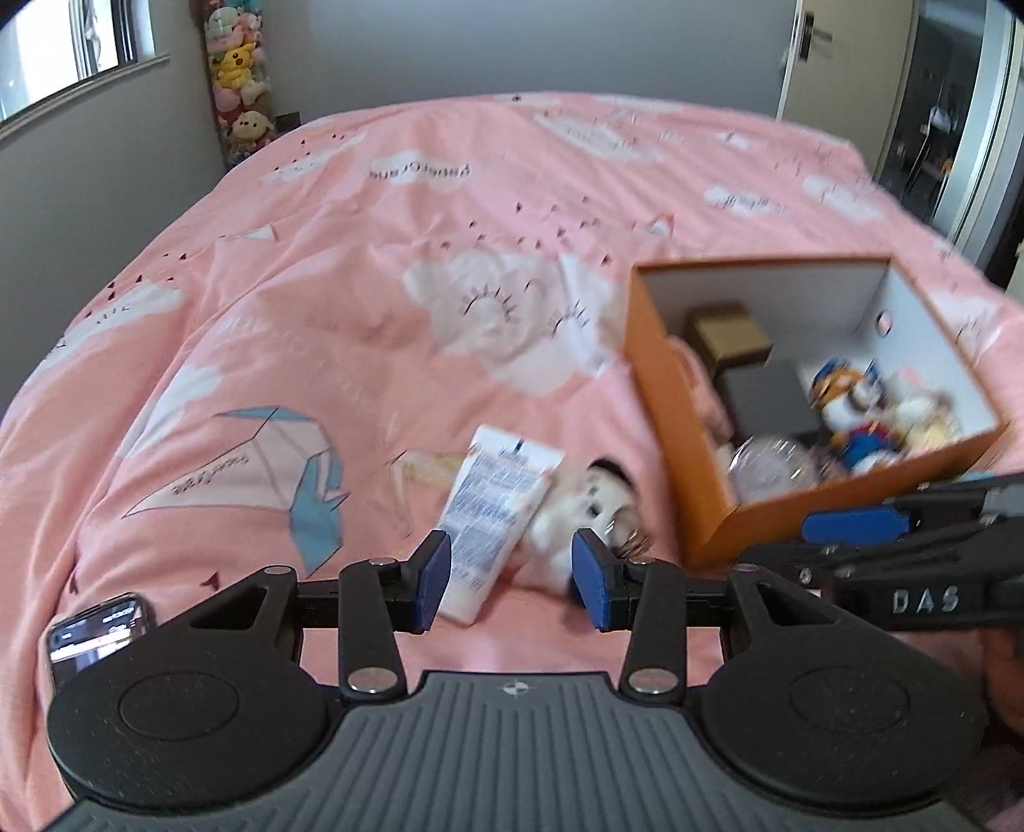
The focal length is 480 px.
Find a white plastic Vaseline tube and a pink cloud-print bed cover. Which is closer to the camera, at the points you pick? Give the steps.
White plastic Vaseline tube: at (503, 480), depth: about 27.7 cm
Pink cloud-print bed cover: at (403, 278), depth: about 43.4 cm
Compare the depths: 27.7 < 43.4
Closer: white plastic Vaseline tube
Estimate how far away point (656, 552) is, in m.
0.318
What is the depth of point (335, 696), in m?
0.058
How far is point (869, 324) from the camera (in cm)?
41.2
